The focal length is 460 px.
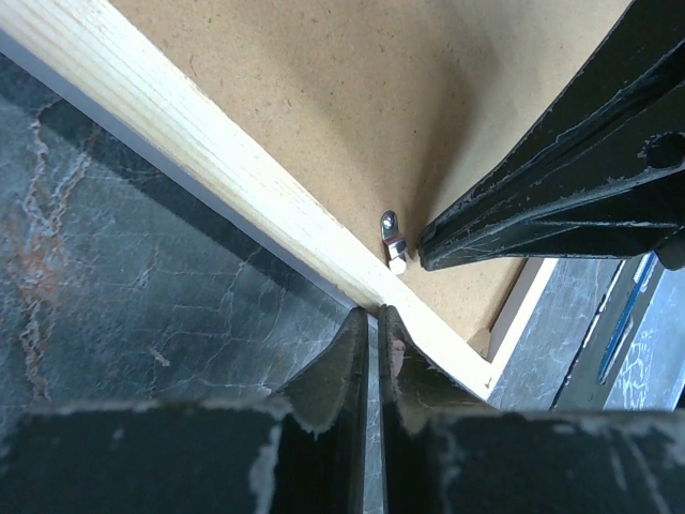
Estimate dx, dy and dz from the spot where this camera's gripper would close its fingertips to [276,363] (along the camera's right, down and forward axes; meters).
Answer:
(-0.031, 0.015, 0.003)

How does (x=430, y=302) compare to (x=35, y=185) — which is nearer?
(x=35, y=185)

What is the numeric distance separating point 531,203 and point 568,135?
0.81 inches

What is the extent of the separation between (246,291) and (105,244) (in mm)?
41

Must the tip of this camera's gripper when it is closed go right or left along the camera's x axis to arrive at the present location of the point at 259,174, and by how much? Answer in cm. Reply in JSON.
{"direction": "left", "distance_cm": 2.8}

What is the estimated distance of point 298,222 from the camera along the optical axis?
118mm

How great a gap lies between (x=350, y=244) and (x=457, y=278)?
2.89 inches

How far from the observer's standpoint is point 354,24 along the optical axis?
125 mm

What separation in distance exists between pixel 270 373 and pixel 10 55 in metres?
0.104

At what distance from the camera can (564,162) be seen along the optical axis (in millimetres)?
121

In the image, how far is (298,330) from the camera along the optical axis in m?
0.154

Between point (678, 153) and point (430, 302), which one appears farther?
point (430, 302)

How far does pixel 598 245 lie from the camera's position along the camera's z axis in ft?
0.509

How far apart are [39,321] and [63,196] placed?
0.028 m

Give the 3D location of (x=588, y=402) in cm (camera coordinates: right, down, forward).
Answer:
(21.3, 12.6, 38.3)

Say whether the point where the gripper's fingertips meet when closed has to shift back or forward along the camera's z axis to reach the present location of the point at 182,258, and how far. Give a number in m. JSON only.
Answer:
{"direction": "back", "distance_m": 0.027}

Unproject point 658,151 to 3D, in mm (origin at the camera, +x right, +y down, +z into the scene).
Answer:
(73, -24, 101)

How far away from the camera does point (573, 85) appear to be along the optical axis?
0.119m

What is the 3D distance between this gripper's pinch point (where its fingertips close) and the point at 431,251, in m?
0.029

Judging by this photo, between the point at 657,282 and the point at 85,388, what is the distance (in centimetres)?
50.2

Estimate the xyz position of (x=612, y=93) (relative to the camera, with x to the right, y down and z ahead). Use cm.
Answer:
(6.8, -4.1, 11.0)

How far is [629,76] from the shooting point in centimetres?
10.6

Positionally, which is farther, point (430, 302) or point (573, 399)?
point (573, 399)

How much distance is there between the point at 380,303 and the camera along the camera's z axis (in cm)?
14.6

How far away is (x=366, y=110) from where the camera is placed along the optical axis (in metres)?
0.136

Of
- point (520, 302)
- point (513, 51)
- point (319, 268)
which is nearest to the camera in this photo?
point (319, 268)

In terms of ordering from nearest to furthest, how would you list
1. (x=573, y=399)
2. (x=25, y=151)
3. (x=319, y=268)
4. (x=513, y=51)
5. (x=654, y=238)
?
(x=25, y=151) → (x=319, y=268) → (x=654, y=238) → (x=513, y=51) → (x=573, y=399)
